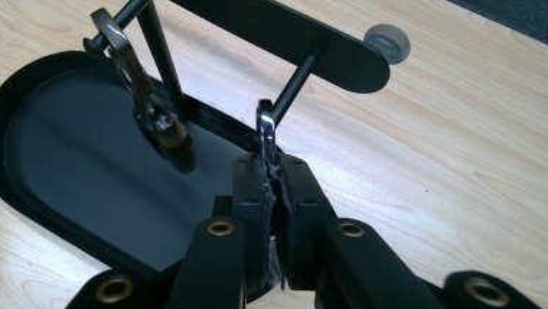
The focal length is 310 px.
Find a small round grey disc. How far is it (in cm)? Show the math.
Location: (387, 41)
Edges: (371, 27), (407, 56)
Size in pixels = sqrt((407 - 371)^2 + (56 - 27)^2) = 46 px
Real size: about 5.0 cm
Depth = focal length * real size / size in pixels = 310 * 5.0 / 46 = 33.7 cm
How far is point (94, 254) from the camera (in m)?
0.270
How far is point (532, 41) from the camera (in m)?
0.339
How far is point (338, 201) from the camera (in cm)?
29.1
